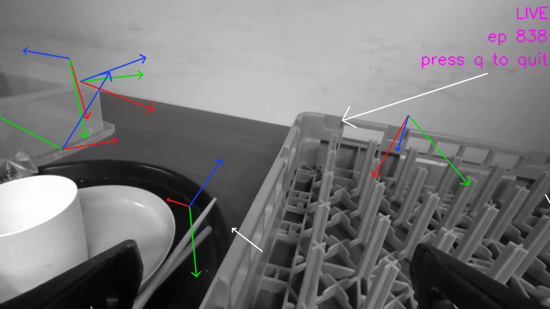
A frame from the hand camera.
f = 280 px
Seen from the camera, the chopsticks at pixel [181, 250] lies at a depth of 28.3 centimeters.
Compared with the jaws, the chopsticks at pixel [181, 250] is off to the left.
